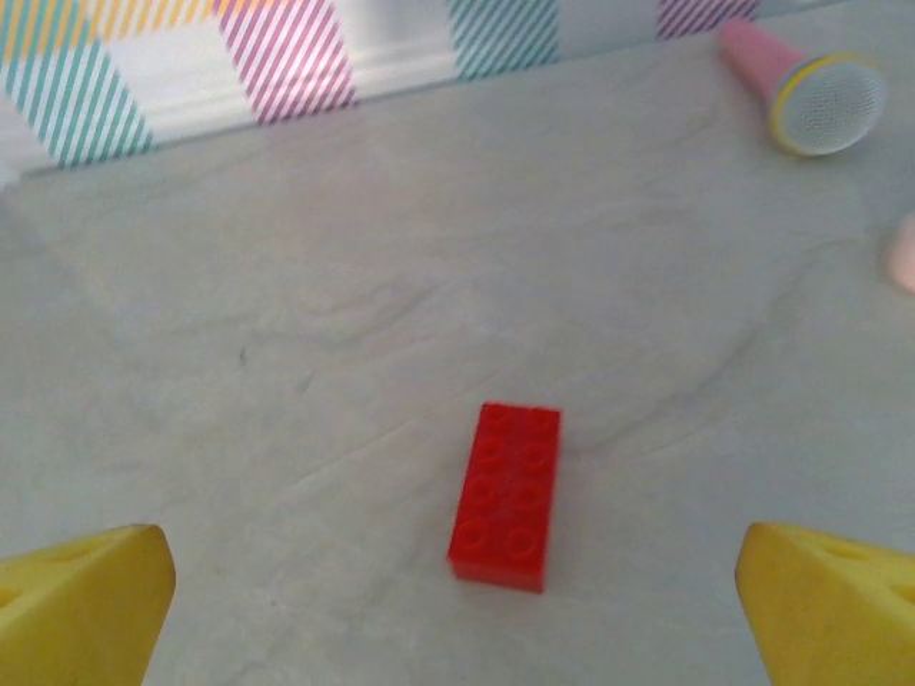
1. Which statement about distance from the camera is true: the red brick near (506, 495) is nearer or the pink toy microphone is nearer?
the red brick is nearer
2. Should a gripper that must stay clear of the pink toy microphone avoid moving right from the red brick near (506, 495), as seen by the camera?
yes
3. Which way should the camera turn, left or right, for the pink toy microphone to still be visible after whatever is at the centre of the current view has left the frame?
right
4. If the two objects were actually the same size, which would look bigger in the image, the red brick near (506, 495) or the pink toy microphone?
the red brick
